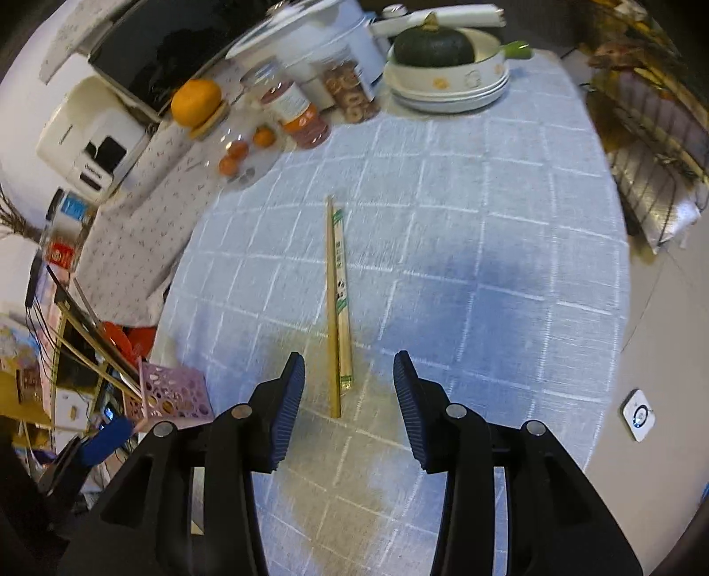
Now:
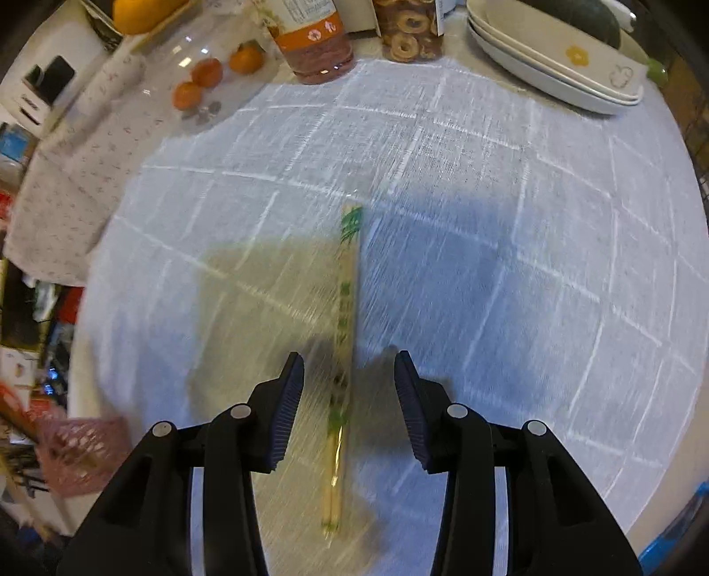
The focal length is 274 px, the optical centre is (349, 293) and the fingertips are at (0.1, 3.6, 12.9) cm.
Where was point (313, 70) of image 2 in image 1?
[307, 140]
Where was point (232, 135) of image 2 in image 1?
[267, 187]
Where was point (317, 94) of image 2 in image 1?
[313, 155]
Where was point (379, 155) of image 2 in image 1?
[348, 180]
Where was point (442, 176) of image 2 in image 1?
[379, 181]
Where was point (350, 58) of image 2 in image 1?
[326, 128]
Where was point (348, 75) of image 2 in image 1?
[327, 140]
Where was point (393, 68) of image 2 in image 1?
[351, 129]
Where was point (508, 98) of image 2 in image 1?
[415, 126]
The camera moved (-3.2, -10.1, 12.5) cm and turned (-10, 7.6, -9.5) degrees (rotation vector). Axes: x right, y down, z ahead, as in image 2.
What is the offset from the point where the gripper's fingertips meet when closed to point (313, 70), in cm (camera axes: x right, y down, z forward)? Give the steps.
Same point in image 1: (307, 140)
Lens distortion: too large to triangulate
Depth ≈ 16.6 cm
Right of the camera ≈ -2.9 cm
Down from the camera ≈ -18.2 cm
Offset = (right, down, depth) − fingertips = (-2.9, -18.2, 16.6) − (0.1, 3.6, 12.9) = (-3.0, -21.8, 3.7) cm
Between the fingers? no
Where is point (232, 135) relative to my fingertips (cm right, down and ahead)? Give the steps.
Same point in image 1: (267, 187)
Lens distortion: too large to triangulate
Depth ≈ 19.2 cm
Right of the camera ≈ -10.1 cm
Down from the camera ≈ -13.7 cm
Offset = (right, down, depth) − fingertips = (-10.1, -13.7, 19.2) − (0.1, 3.6, 12.9) = (-10.2, -17.3, 6.3) cm
Between the fingers? no
